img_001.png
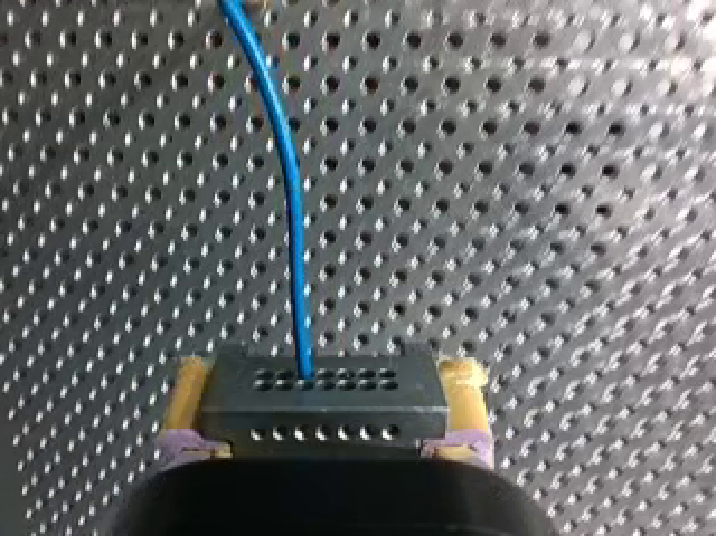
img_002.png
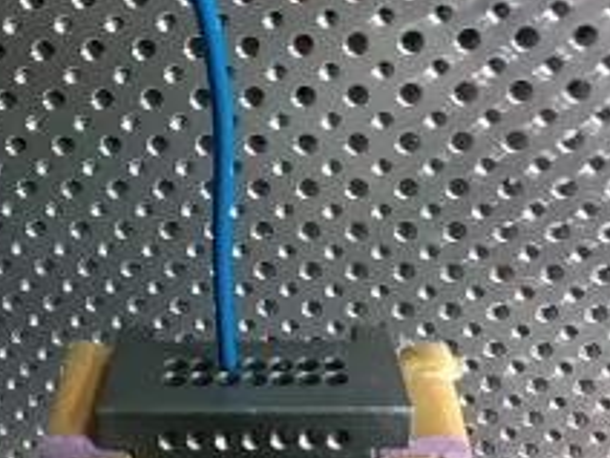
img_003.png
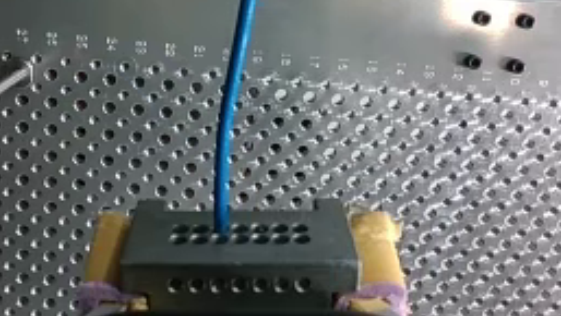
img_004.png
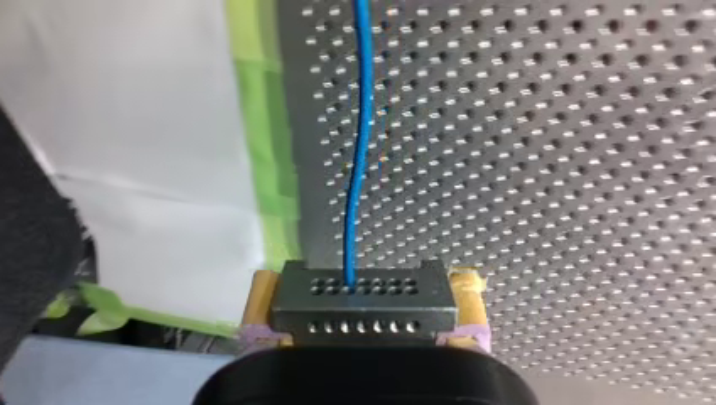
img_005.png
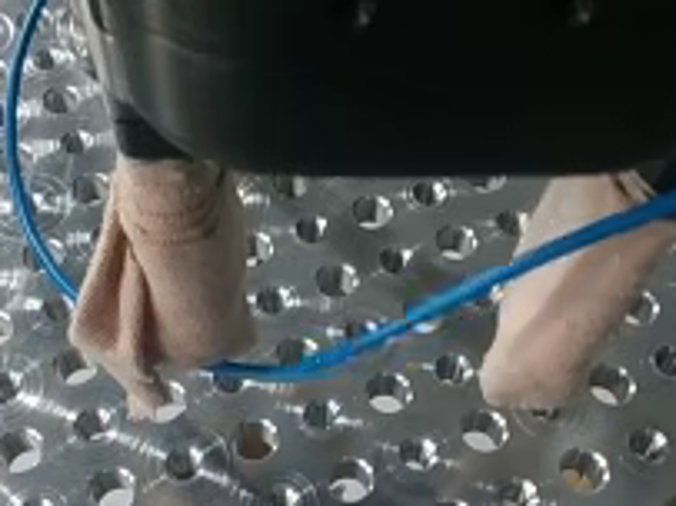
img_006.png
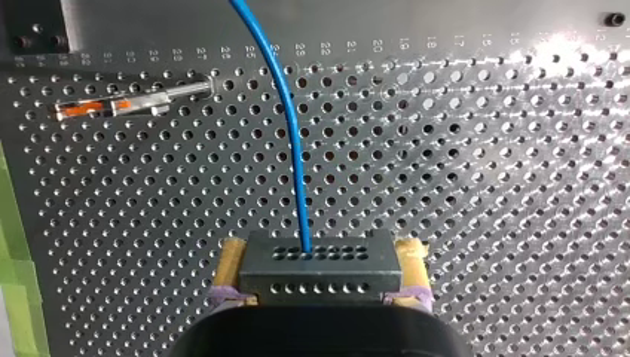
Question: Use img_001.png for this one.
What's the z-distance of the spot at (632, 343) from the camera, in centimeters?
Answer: 37.3

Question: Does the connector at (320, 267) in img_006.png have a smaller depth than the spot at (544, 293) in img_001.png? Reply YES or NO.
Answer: YES

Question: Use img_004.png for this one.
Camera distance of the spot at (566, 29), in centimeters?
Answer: 30.7

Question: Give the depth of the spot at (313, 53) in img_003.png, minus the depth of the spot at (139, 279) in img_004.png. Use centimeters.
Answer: -18.6

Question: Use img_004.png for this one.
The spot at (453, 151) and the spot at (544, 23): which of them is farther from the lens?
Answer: spot at (453, 151)

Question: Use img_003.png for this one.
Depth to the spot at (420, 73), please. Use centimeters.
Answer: 46.2

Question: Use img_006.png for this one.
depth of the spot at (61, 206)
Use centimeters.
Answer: 41.5

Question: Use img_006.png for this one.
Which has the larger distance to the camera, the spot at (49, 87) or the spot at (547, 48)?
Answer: spot at (49, 87)

